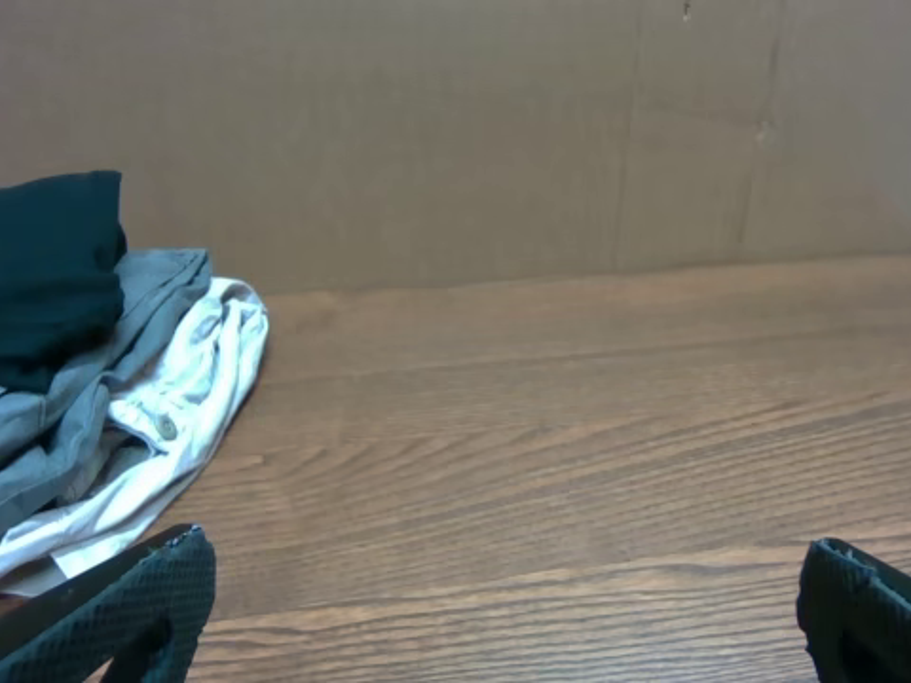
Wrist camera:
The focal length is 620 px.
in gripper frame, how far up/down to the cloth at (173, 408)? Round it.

Go 5 inches down.

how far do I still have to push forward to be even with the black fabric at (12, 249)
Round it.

10 inches.

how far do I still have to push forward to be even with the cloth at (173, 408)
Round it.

10 inches.

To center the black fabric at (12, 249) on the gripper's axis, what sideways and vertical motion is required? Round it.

11 inches left and 1 inch down.

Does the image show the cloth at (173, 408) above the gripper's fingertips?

Yes.

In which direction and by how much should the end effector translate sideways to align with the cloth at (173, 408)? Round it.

8 inches left.

